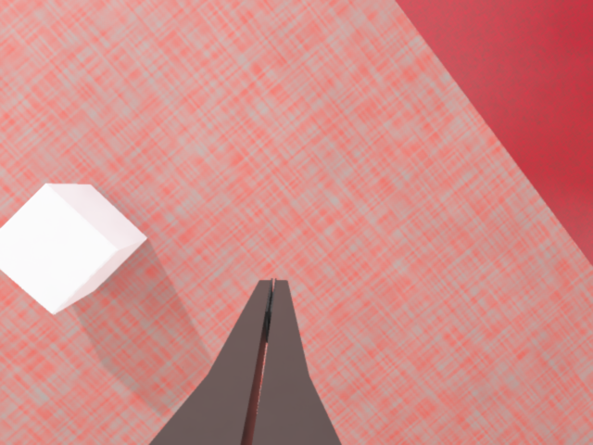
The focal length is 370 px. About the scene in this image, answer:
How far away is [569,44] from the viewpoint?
3.629 ft

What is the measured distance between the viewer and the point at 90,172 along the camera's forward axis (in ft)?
0.915

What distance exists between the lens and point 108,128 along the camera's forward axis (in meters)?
0.277

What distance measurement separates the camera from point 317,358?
307mm

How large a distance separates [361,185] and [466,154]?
0.091m

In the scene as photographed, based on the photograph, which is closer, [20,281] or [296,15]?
[20,281]

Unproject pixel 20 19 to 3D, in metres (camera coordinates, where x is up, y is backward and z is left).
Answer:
(0.147, -0.265, 0.200)

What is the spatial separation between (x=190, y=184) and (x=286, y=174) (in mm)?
76

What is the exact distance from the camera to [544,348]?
0.322 metres

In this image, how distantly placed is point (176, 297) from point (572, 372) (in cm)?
35.1

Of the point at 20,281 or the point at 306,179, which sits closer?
the point at 20,281

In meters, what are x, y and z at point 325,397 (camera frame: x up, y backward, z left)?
(-0.148, -0.311, -0.025)

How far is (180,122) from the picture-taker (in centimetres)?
28.1

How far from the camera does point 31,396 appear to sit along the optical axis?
292 millimetres

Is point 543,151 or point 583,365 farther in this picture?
point 543,151

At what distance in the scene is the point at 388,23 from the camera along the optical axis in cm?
28.6

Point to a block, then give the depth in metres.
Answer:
[65, 244], 0.226 metres

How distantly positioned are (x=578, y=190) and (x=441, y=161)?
1.149 m
